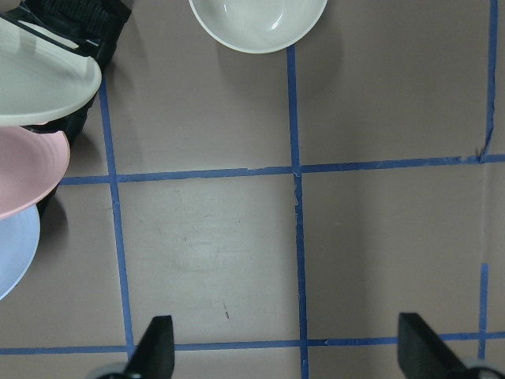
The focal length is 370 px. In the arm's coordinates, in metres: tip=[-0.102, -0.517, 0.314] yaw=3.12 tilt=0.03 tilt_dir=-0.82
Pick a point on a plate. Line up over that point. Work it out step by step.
Plate: pixel (34, 159)
Going straight down, the gripper lands at: (271, 212)
Error right in the image ≈ -0.282 m
Error up in the image ≈ 0.075 m
Image right, in the arm's axes = (cos(yaw), sin(yaw)) = (cos(3.12), sin(3.12)) = (-1.000, 0.022)
Image up, in the arm's axes = (-sin(yaw), cos(yaw)) = (-0.022, -1.000)
Move = error right · image right + error up · image up = -0.282 · (-1.000, 0.022) + 0.075 · (-0.022, -1.000) = (0.280, -0.081) m
Target = tip + move = (-0.102, -0.517) + (0.280, -0.081) = (0.178, -0.598) m
Length of the move = √(0.280² + (-0.081)²) = 0.291 m
Lined up to begin with (within 0.02 m)? 0.291 ≥ 0.02, so no
